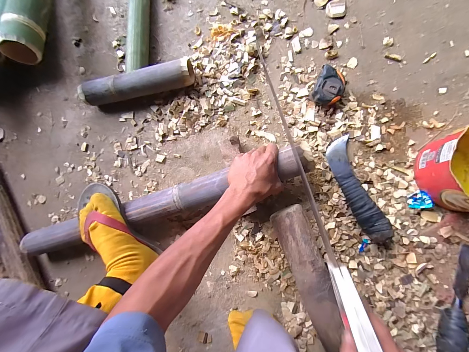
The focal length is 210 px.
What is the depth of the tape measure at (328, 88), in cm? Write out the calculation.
Edge pixels: (335, 69), (318, 105)
Actual span ≈ 8.6 cm
Apparent span = √((335 - 318)² + (105 - 69)²) = 40 px
Distance = focal length · actual span / apparent span = 210 · 8.6 / 40 = 45.1 cm
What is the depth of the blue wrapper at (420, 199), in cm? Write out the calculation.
Edge pixels: (406, 202), (433, 202)
Actual span ≈ 5.2 cm
Apparent span = 433 - 406 = 27 px
Distance = focal length · actual span / apparent span = 210 · 5.2 / 27 = 40.4 cm
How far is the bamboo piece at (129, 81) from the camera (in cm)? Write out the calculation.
Edge pixels: (80, 98), (193, 70)
Actual span ≈ 26.7 cm
Apparent span = √((193 - 80)² + (98 - 70)²) = 116 px
Distance = focal length · actual span / apparent span = 210 · 26.7 / 116 = 48.3 cm
